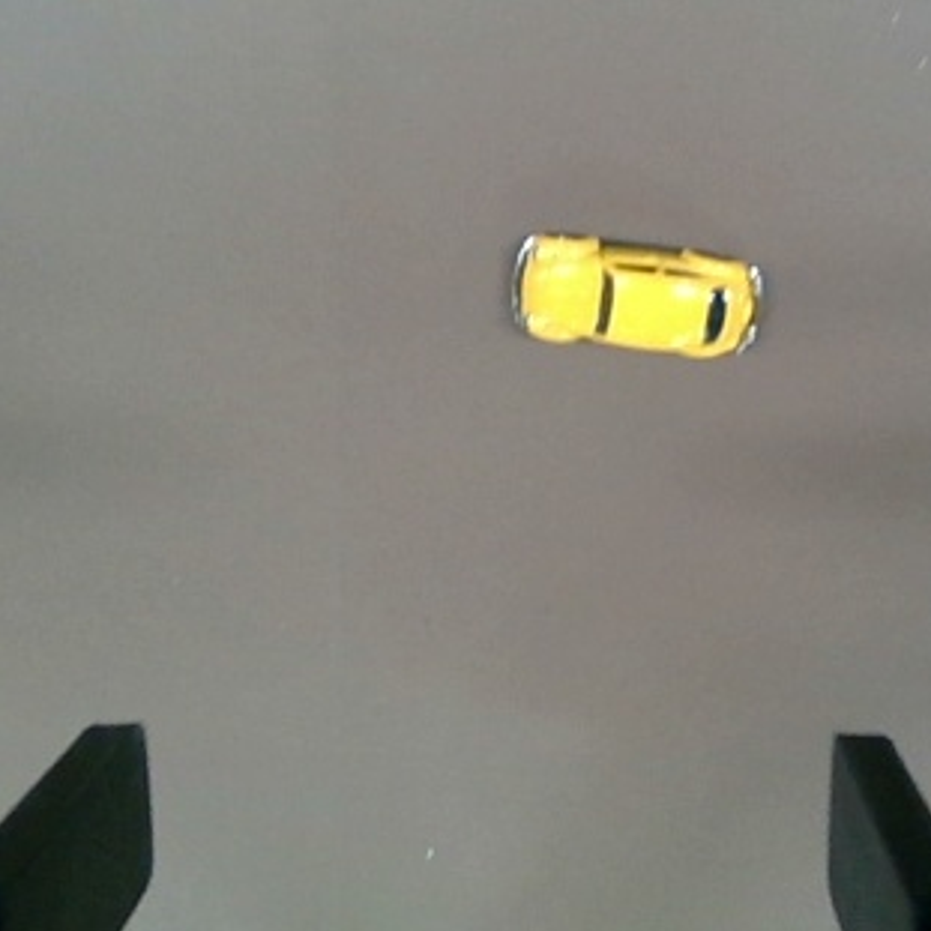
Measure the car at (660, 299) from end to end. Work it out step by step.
Real span ≈ 10.9 cm
Edges: (516, 283), (757, 310)
Span in the image = sqrt((757 - 516)^2 + (310 - 283)^2) = 243 px
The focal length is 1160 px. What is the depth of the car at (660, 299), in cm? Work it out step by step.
Distance = focal length * real span / span in the image = 1160 * 10.9 / 243 = 52.0 cm
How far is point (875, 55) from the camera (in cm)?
51.5
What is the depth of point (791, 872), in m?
0.632
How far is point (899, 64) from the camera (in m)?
0.516
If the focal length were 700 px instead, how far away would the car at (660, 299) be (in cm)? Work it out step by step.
Distance = focal length * real span / span in the image = 700 * 10.9 / 243 = 31.4 cm
